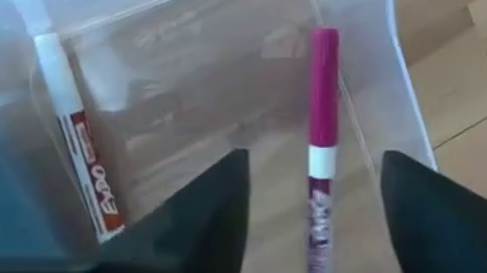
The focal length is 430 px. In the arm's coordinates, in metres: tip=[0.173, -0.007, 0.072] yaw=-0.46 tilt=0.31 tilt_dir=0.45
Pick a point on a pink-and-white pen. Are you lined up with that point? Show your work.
Pink-and-white pen: at (326, 36)
Going straight down, the gripper lands at: (275, 125)
Gap right in the picture ≈ 0.018 m
Gap up in the picture ≈ 0.037 m
Picture right, in the arm's axes = (cos(yaw), sin(yaw)) = (cos(-0.46), sin(-0.46)) = (0.896, -0.444)
Picture up, in the arm's axes = (-sin(yaw), cos(yaw)) = (0.444, 0.896)
Move = gap right × picture right + gap up × picture up = 0.018 × (0.896, -0.444) + 0.037 × (0.444, 0.896) = (0.033, 0.025) m
Goal = tip + move = (0.173, -0.007) + (0.033, 0.025) = (0.206, 0.018) m
Distance to move = √(0.033² + 0.025²) = 0.041 m
Lined up (within 0.02 m)? 0.041 ≥ 0.02, so no
